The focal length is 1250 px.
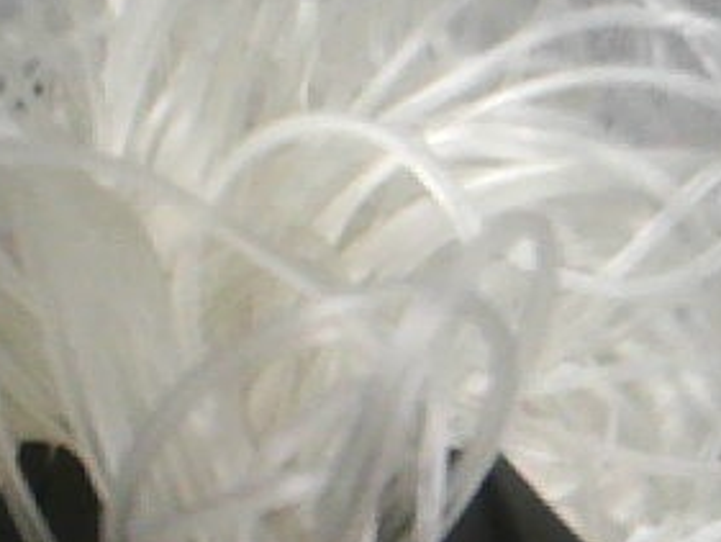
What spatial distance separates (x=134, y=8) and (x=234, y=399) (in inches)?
1.79

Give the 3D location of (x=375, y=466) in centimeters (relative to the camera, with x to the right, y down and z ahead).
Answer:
(0.1, 1.6, 10.2)

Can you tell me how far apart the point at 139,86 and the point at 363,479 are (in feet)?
0.156

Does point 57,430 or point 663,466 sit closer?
point 57,430

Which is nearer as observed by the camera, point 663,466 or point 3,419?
point 3,419

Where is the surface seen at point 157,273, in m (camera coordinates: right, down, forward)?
(-0.018, 0.000, 0.111)

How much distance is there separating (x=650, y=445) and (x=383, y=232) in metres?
0.058

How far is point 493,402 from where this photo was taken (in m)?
0.110

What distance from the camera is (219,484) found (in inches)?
3.99

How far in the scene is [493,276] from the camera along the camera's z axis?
5.42 inches

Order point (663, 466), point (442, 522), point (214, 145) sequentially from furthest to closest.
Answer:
point (663, 466) > point (214, 145) > point (442, 522)

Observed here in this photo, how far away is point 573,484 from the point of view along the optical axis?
5.88 inches

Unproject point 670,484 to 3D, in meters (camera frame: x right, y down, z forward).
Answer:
(0.039, 0.027, 0.162)

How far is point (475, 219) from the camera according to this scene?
0.431ft

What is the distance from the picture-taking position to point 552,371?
0.480 ft

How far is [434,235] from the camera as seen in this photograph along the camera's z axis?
128 mm

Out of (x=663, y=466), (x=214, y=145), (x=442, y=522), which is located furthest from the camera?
(x=663, y=466)

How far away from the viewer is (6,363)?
107mm

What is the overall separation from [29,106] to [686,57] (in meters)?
0.207

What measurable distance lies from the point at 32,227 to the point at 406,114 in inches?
1.71

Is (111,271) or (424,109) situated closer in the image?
(111,271)

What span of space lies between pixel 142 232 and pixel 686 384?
0.085 metres

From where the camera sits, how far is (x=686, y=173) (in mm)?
177
